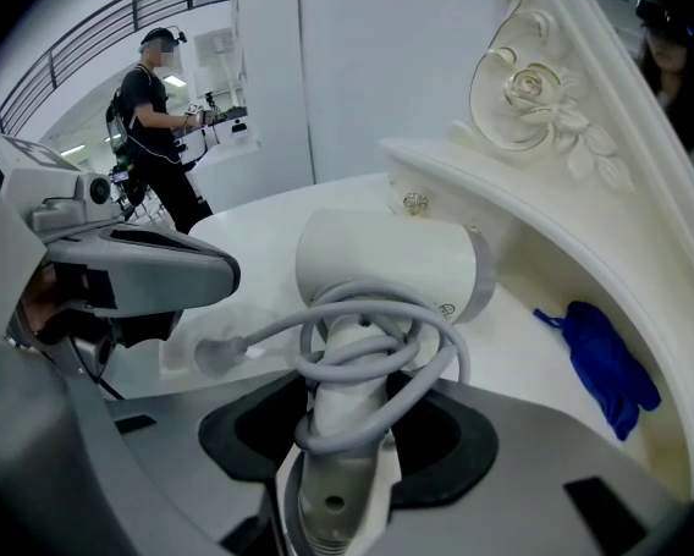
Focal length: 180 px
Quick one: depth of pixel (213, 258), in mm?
80 mm

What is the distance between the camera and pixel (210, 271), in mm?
78 mm

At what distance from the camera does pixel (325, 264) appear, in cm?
9.4 cm

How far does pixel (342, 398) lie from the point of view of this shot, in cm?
7.8 cm

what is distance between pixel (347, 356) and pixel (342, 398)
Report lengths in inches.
0.8 in

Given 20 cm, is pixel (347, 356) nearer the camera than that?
Yes

